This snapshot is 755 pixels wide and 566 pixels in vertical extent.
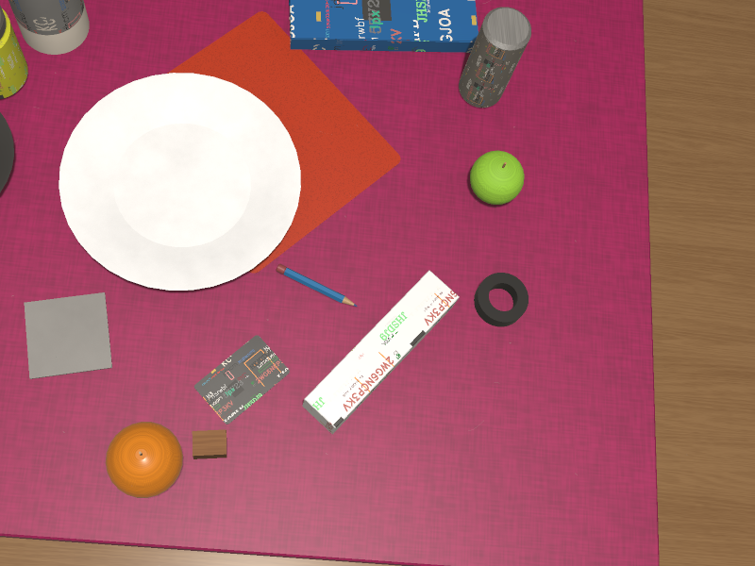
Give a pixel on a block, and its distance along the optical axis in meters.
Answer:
[209,444], 0.972 meters

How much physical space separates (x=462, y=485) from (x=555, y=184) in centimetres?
36.6

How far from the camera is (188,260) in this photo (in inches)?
41.04

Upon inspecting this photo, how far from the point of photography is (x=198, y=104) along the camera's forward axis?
3.608ft

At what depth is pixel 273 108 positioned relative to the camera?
1.122m

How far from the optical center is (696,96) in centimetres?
207.1

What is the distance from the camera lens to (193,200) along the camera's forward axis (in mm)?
1071

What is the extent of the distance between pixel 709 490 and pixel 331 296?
106.5 cm

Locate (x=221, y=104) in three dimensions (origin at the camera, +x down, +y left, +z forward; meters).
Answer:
(-0.201, 0.175, 1.101)

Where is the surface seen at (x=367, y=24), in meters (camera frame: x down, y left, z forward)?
(-0.302, 0.012, 1.146)

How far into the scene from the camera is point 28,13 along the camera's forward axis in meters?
1.034

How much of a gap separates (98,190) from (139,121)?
0.304ft

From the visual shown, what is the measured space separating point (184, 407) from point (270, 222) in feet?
0.713

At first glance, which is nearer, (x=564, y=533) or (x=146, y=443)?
(x=146, y=443)

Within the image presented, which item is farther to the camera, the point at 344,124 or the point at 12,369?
the point at 344,124

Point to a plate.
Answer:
[179, 181]

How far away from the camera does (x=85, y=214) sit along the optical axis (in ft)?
3.407

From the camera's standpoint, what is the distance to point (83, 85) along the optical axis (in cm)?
110.2

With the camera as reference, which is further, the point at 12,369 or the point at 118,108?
the point at 118,108
